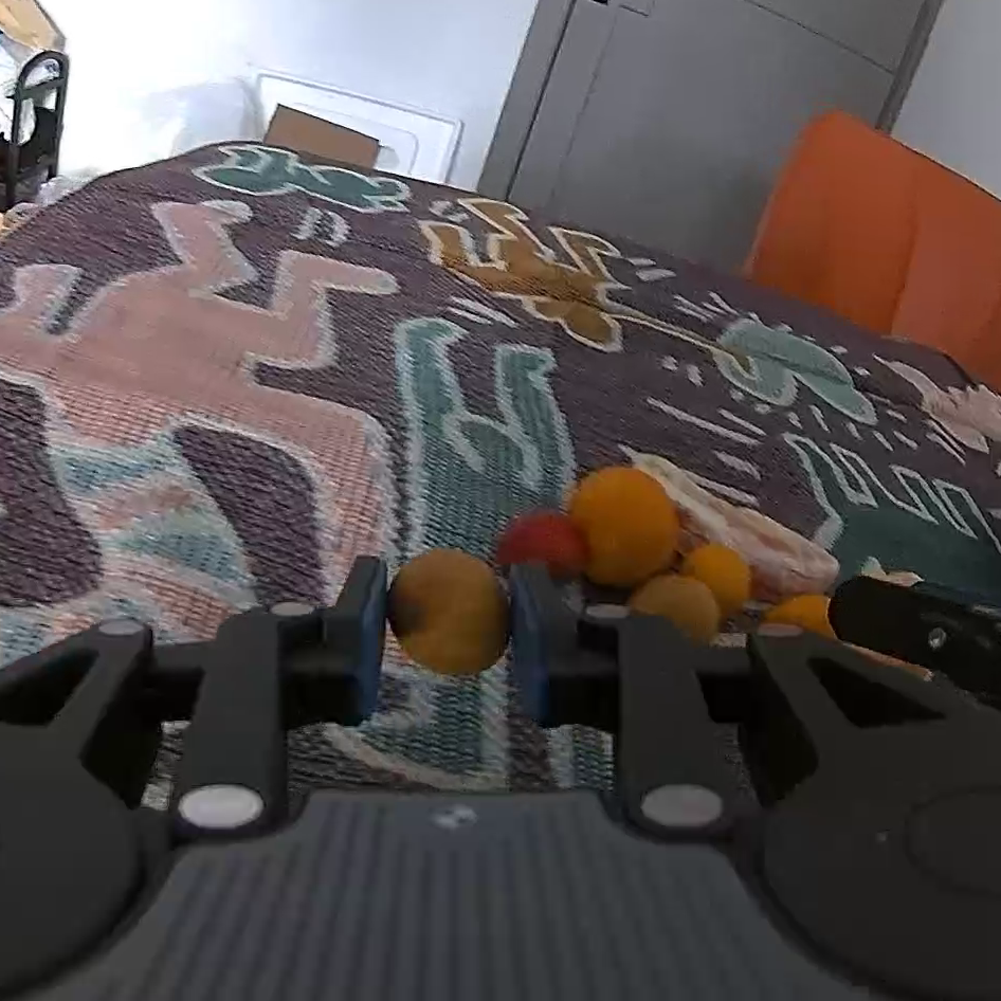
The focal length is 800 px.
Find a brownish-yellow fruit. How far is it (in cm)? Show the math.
Pixel: (448, 601)
Edges: (449, 550), (449, 674)
Size in pixels = 674 - 550 = 124 px
Real size ≈ 2.2 cm
Depth = focal length * real size / size in pixels = 800 * 2.2 / 124 = 14.2 cm
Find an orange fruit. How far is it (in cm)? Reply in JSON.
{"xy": [712, 563], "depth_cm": 22.9}
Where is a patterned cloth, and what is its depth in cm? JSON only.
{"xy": [230, 372], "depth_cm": 26.7}
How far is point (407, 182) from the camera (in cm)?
50.9
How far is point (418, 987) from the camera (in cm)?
4.1
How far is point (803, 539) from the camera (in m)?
0.264
